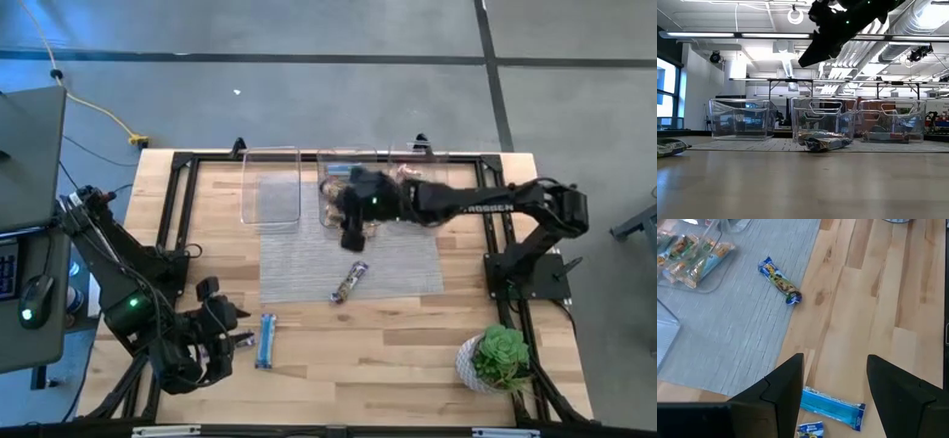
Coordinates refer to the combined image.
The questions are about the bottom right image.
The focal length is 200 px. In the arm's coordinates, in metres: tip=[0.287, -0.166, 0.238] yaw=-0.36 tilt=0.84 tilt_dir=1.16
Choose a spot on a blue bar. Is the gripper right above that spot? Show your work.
Blue bar: pixel (831, 407)
Where the gripper would land: (819, 410)
Offset right in the image ≈ 0.019 m
Offset up in the image ≈ 0.004 m
Image right, in the arm's axes = (cos(yaw), sin(yaw)) = (cos(-0.36), sin(-0.36)) = (0.936, -0.352)
Image up, in the arm's axes = (-sin(yaw), cos(yaw)) = (0.352, 0.936)
Move = offset right * image right + offset up * image up = 0.019 * (0.936, -0.352) + 0.004 * (0.352, 0.936) = (0.019, -0.003) m
New position = tip + move = (0.287, -0.166) + (0.019, -0.003) = (0.306, -0.169) m
Length of the move = sqrt(0.019^2 + (-0.003)^2) = 0.019 m
Lined up (within 0.02 m)? 0.019 < 0.02, so yes
